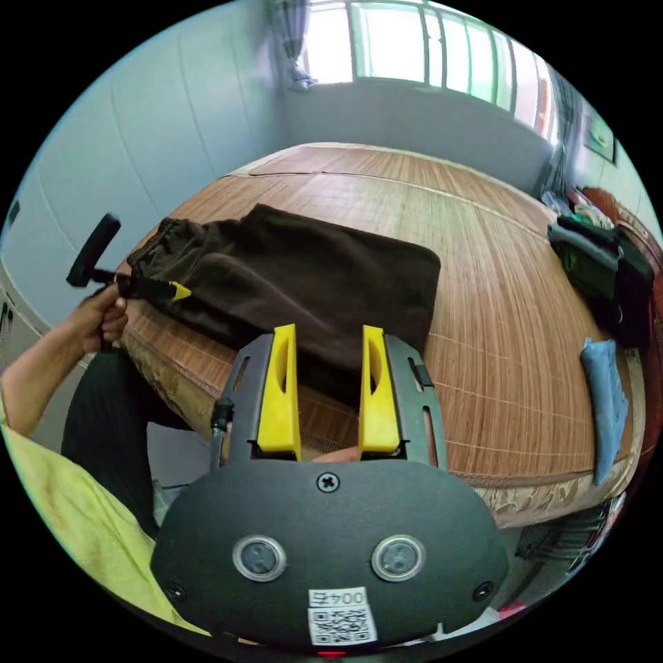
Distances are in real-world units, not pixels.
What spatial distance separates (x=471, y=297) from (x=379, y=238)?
0.224 meters

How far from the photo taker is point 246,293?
0.991 feet

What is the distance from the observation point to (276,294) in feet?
1.010

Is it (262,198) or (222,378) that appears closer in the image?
(222,378)

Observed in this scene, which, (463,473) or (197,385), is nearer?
(463,473)

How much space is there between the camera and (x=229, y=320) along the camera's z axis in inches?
11.56

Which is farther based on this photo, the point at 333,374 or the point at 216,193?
the point at 216,193

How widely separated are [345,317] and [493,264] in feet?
1.457

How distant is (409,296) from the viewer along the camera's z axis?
0.951 feet

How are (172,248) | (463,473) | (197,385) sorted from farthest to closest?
(172,248)
(197,385)
(463,473)

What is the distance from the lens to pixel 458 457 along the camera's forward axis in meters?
0.201

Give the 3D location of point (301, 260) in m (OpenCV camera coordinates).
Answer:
(-0.055, -0.142, 0.349)

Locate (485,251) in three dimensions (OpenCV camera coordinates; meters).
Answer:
(0.433, -0.236, 0.406)

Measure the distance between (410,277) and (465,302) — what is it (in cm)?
13.9

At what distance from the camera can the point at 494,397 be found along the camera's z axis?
234 millimetres

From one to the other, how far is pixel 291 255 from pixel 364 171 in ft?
2.327

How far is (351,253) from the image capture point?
1.108ft

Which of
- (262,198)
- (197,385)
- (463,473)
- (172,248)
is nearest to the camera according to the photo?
(463,473)

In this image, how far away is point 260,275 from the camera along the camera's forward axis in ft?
1.125

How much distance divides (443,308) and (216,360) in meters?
0.413

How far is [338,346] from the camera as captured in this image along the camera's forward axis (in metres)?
0.266

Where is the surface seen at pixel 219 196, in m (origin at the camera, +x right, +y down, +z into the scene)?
(-0.510, -0.636, 0.660)

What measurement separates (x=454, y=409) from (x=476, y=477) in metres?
0.113
